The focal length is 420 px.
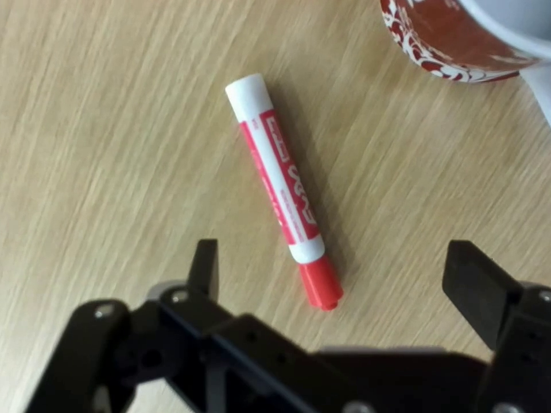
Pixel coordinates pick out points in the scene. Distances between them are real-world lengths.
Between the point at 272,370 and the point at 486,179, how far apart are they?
165mm

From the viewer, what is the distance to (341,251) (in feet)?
0.73

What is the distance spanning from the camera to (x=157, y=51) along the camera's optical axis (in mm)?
211

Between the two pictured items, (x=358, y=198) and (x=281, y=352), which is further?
(x=358, y=198)

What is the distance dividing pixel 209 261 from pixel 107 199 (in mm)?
125

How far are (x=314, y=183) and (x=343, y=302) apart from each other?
2.62 inches

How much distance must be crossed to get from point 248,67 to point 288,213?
0.07m

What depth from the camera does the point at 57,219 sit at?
24.0 centimetres

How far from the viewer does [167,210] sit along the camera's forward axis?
0.753 feet

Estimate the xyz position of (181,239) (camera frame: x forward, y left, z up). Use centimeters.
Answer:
(23.3, 5.3, -1.8)

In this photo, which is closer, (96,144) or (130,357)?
(130,357)

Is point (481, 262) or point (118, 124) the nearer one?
point (481, 262)

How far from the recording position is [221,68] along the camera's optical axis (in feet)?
0.69

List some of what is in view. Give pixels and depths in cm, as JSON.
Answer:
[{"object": "mug", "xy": [460, 42], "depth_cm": 13.7}]

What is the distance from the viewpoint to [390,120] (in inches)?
8.05

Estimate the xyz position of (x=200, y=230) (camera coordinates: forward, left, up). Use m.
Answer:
(0.230, 0.041, -0.013)

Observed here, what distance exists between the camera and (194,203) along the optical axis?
227mm

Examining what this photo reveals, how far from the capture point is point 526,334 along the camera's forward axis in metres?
0.10
